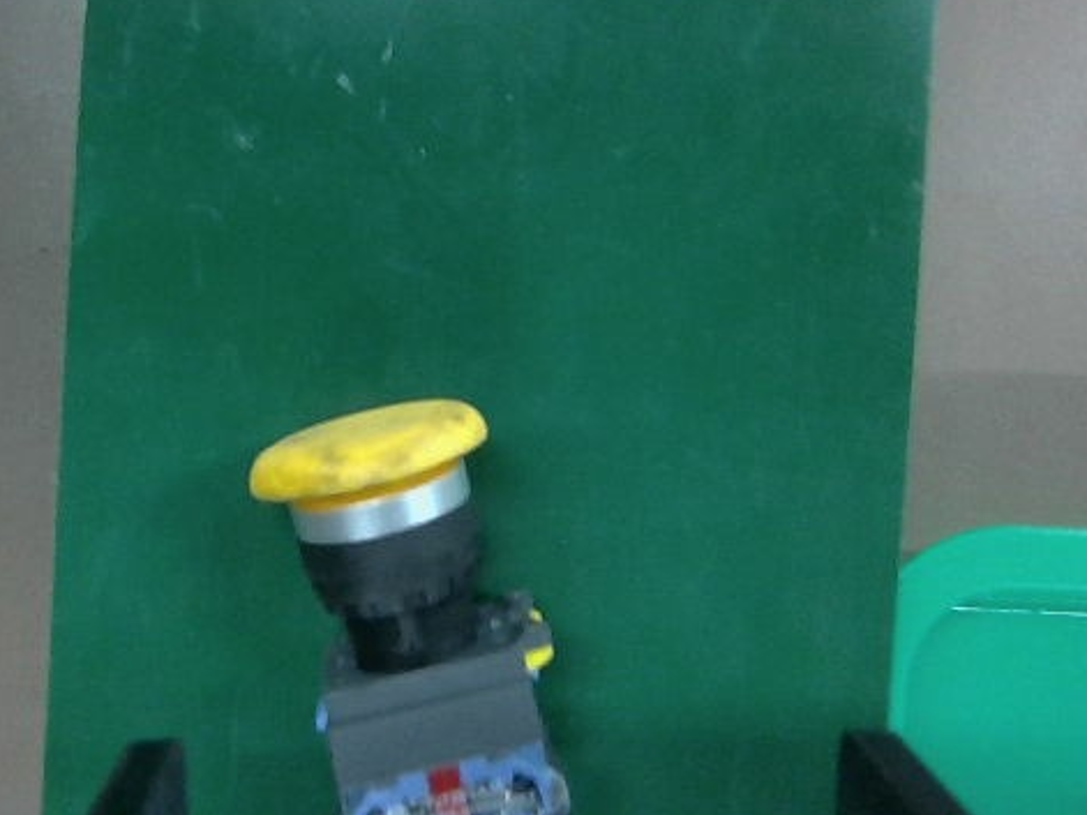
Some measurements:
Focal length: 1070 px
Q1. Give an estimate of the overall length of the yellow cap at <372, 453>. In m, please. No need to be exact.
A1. 0.04 m

